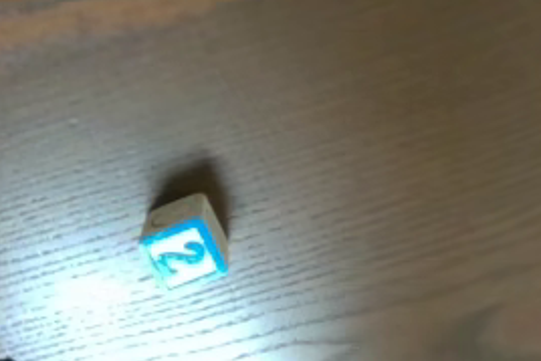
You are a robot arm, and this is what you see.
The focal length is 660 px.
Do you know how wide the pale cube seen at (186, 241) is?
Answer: Approx. 3.3 cm
